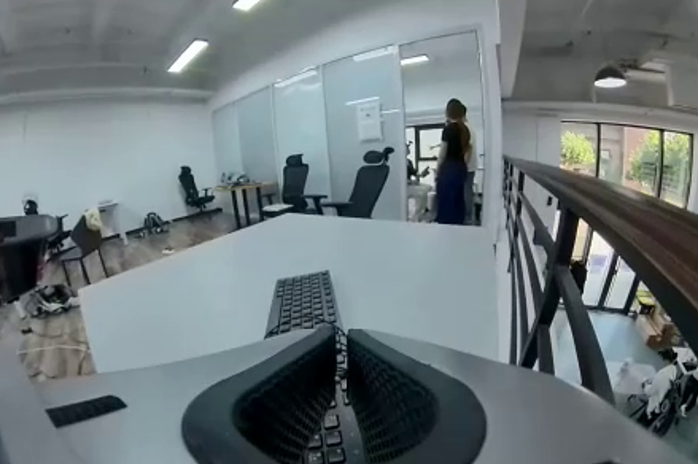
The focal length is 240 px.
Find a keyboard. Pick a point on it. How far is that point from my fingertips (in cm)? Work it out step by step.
Where the fingertips would meet: at (326, 325), depth ~ 10.7 cm
Keyboard: at (301, 302), depth ~ 43.8 cm
Ahead = object depth - fingertip depth = 43.8 - 10.7 = 33.1 cm
Right of the fingertips ~ -6.9 cm
Down from the fingertips ~ 12.0 cm
Total distance = sqrt(ahead**2 + right**2 + down**2) = sqrt(33.1**2 + (-6.9)**2 + 12.0**2) = 35.9 cm
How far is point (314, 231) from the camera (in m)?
0.97
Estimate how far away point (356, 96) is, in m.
2.90
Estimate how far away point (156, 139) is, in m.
4.24
